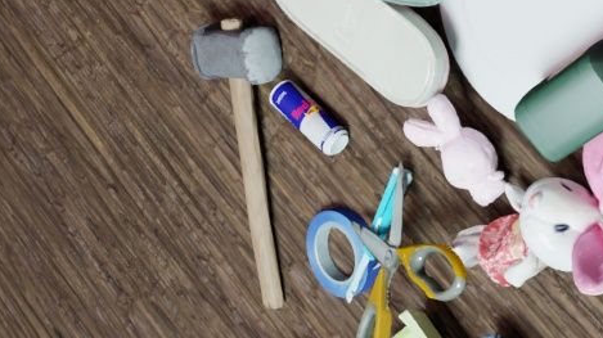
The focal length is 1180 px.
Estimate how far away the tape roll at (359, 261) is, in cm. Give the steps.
Edges: (347, 209), (347, 302)
True size across the view ≈ 9.8 cm
Apparent size = 302 − 209 = 93 px
Distance from the camera = focal length × true size ÷ apparent size = 1180 × 9.8 ÷ 93 = 124.3 cm
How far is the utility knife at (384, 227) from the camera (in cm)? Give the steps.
Edges: (396, 166), (373, 282)
True size across the view ≈ 11.9 cm
Apparent size = √((396 − 373)² + (282 − 166)²) = 118 px
Distance from the camera = focal length × true size ÷ apparent size = 1180 × 11.9 ÷ 118 = 119.0 cm
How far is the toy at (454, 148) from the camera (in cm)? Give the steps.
Edges: (426, 104), (506, 190)
True size across the view ≈ 10.7 cm
Apparent size = √((506 − 426)² + (190 − 104)²) = 117 px
Distance from the camera = focal length × true size ÷ apparent size = 1180 × 10.7 ÷ 117 = 107.9 cm
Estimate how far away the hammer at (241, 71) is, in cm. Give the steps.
Edges: (199, 27), (282, 308)
True size across the view ≈ 32.0 cm
Apparent size = √((282 − 199)² + (308 − 27)²) = 293 px
Distance from the camera = focal length × true size ÷ apparent size = 1180 × 32.0 ÷ 293 = 128.9 cm
